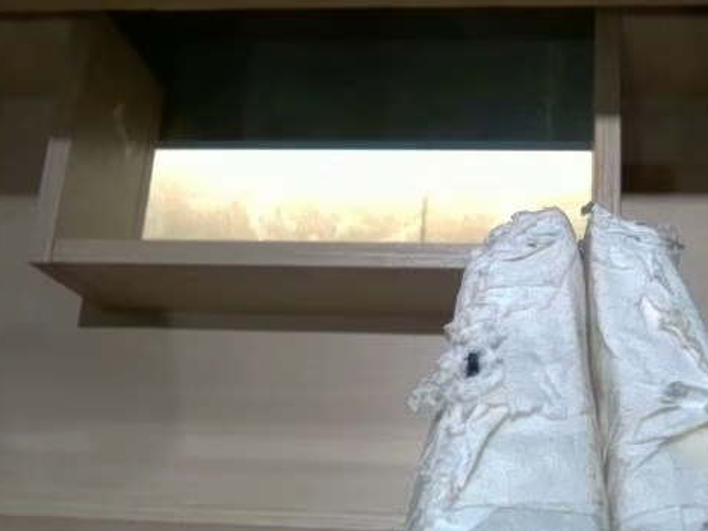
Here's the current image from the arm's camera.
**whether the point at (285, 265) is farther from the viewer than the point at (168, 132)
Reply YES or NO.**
NO

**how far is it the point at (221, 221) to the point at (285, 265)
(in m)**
The distance is about 0.210 meters.

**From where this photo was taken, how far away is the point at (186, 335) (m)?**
The camera is 0.824 meters from the point at (186, 335).

